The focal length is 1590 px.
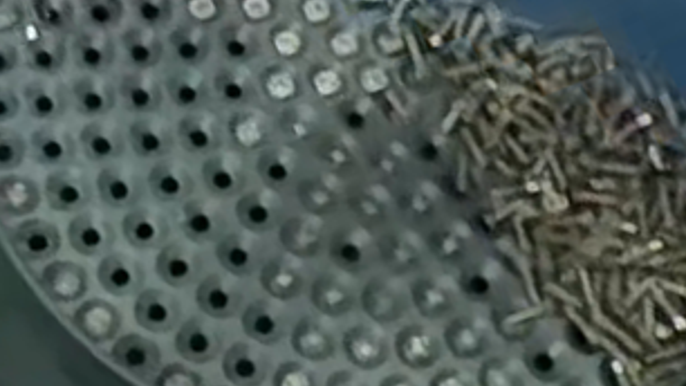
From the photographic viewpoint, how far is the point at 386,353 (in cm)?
21.0

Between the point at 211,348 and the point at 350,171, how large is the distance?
32 millimetres

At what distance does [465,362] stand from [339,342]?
0.017 meters

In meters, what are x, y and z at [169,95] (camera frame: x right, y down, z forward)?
(-0.024, -0.013, 0.218)

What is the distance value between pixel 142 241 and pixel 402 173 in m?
0.037

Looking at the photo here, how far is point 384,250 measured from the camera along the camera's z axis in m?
0.215

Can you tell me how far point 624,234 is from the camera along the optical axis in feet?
0.706

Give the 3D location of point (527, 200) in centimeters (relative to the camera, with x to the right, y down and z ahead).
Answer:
(2.5, 0.1, 21.7)

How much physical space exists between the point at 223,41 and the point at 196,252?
0.031 metres

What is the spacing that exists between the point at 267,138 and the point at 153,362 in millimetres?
35

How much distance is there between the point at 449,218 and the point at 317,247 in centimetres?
1.9

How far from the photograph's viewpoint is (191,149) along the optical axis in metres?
0.216

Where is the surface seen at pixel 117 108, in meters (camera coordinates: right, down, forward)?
(-0.031, -0.012, 0.216)

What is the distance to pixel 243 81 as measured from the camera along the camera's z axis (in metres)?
0.220

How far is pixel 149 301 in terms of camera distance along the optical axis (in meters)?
0.207

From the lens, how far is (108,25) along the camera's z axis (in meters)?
0.220

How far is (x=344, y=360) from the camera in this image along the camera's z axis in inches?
8.19

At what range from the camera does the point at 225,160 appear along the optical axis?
0.708 feet
